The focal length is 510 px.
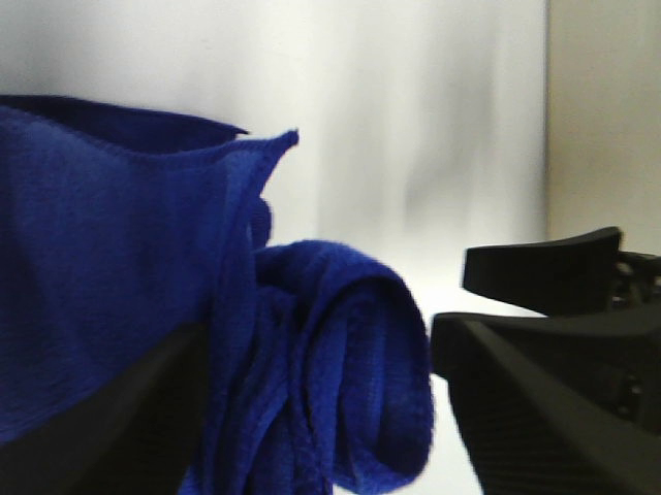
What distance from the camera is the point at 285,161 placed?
0.248 m

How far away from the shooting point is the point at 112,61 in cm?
18.8

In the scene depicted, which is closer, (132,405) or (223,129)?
(132,405)

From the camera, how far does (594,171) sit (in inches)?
14.60

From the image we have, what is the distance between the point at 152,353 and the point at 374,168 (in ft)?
0.687

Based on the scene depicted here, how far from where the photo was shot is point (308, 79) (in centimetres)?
25.0

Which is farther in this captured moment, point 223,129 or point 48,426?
point 223,129

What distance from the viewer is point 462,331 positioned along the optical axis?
0.372 feet

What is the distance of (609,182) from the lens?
14.34 inches

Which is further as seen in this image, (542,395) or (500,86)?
(500,86)

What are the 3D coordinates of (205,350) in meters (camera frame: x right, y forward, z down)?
(-0.028, 0.116, 0.029)

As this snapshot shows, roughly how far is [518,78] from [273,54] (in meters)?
0.226

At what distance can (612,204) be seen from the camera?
36.7 cm

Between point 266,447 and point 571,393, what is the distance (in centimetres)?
6.7

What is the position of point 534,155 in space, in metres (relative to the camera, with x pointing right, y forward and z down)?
(0.167, 0.416, -0.057)

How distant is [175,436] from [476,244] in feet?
1.027

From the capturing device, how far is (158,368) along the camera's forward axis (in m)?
0.093
